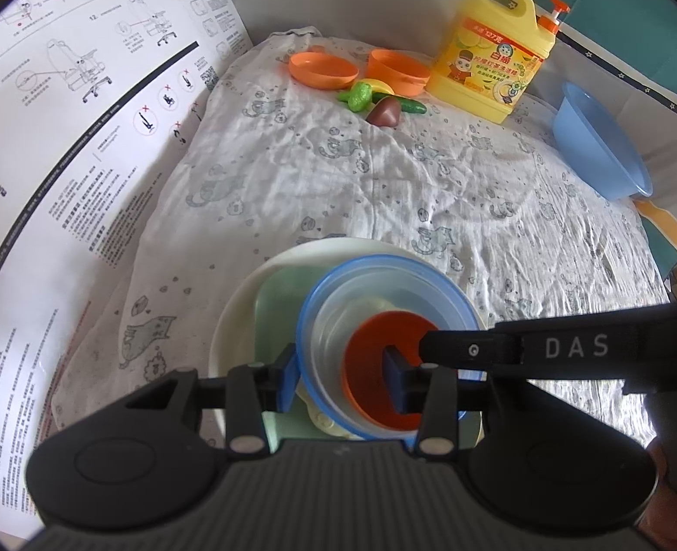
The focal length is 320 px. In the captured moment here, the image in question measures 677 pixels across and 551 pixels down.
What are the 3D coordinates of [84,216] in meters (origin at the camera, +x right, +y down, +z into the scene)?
(-0.209, -0.048, 0.201)

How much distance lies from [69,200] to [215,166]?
0.450 ft

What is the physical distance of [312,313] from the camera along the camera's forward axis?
0.484ft

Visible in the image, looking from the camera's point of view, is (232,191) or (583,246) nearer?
(232,191)

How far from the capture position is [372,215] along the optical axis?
0.27 meters

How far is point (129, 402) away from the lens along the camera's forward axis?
70 millimetres

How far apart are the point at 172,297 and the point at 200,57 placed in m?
0.34

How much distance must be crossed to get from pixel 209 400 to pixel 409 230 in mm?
226

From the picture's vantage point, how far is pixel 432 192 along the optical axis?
299 millimetres

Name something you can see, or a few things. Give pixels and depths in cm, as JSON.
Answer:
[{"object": "green square plate", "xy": [277, 307], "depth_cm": 20.3}, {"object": "large instruction sheet", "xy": [77, 147], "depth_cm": 19.0}, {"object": "cat-print cloth", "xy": [381, 190], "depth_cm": 29.1}, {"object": "orange dish", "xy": [368, 368], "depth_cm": 14.4}, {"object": "yellow detergent bottle", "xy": [494, 60], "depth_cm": 34.5}, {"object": "blue basin", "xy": [598, 142], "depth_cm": 36.0}]

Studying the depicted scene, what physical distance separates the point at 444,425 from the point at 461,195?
0.976 feet

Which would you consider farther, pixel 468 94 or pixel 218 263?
pixel 468 94

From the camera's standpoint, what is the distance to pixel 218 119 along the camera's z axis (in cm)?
30.1

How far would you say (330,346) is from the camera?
14.7 cm

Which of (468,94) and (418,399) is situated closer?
(418,399)

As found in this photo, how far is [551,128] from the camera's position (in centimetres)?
49.2

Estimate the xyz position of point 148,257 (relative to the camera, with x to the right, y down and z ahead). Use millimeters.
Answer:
(-142, -14, 211)

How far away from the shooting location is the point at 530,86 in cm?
48.3
